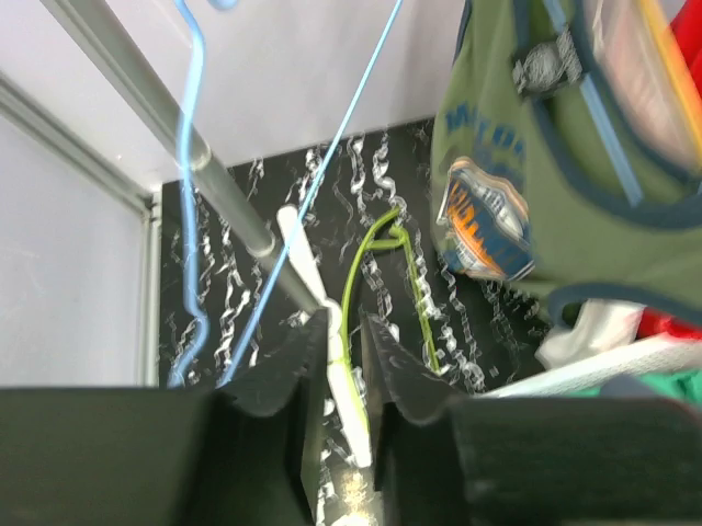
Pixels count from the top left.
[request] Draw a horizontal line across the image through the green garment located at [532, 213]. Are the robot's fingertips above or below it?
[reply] below
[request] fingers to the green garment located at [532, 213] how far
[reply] 302 millimetres
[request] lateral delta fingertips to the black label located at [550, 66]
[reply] 133 millimetres right
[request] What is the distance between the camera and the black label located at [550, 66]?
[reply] 284 millimetres
